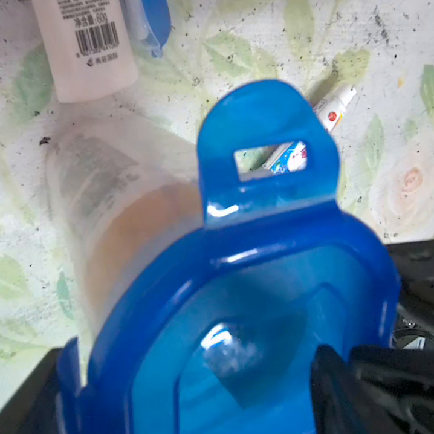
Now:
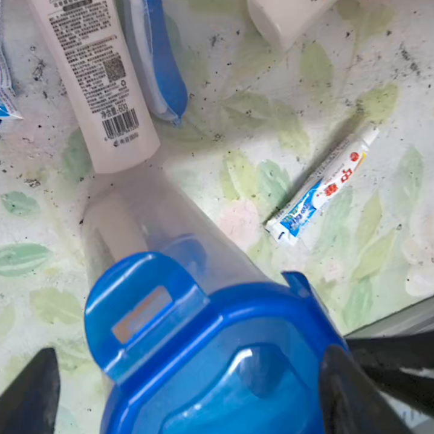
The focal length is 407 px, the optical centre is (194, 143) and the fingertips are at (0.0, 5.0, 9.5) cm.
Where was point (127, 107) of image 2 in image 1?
[106, 19]
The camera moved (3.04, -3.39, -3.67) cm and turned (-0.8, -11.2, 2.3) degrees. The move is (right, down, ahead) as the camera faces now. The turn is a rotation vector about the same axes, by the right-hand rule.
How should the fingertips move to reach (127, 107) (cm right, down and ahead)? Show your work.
Same point in image 1: (106, 19)
Lens distortion: small
Corrected for the turn = (106, 19) rotated by (0.8, 11.2, -2.3) degrees = (182, 18)
Disparity in y = 18 - 107 = -89 px
Pixels from centre = 18 - 143 = -125 px
Depth = (focal length * move down - pixels from centre * move ahead) / disparity = (407 * (-3.39) - (-125) * (-3.67)) / (-89) = (-1379.73 - 458.75) / (-89) = -1838.48 / (-89) = 20.7 cm
Right of the camera = (x - centre x) * depth / focal length = (127 - 194) * 20.7 / 407 = -3.4 cm
Down from the camera = (y - centre y) * depth / focal length = (107 - 143) * 20.7 / 407 = -1.8 cm
Offset = (right, down, depth) - fingertips = (-3.4, -1.8, 20.7) - (0.0, 5.0, 9.5) = (-3.4, -6.8, 11.2) cm
Between the fingers? no
